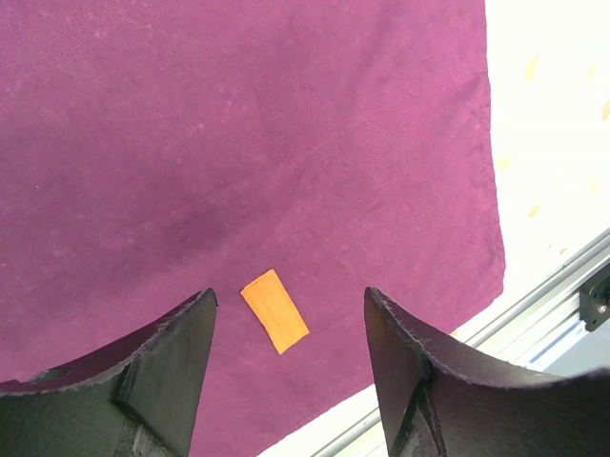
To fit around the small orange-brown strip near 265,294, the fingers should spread 2.3 cm.
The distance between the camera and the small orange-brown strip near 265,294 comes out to 23.0 cm.
